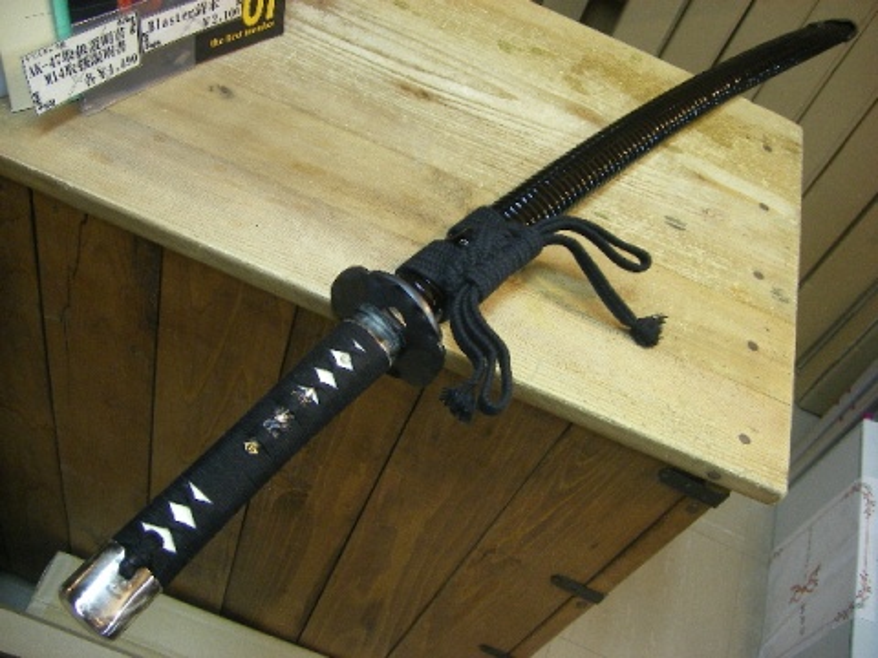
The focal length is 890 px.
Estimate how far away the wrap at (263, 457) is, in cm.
50.8
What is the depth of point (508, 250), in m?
0.613
